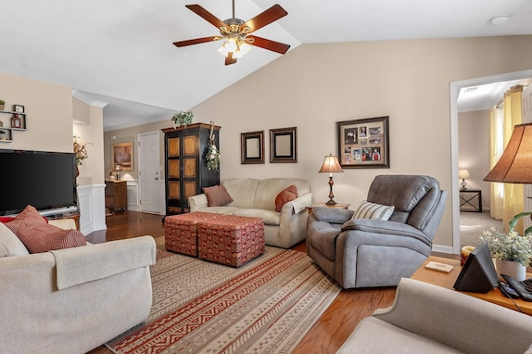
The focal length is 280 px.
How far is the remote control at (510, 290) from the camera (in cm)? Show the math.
Edge pixels: (499, 281), (518, 298)
Physical size across the line of sight: about 11.5 cm
Size in pixels = sqrt((518 - 499)^2 + (298 - 281)^2) = 25 px
Depth = focal length * physical size / size in pixels = 280 * 11.5 / 25 = 128.8 cm
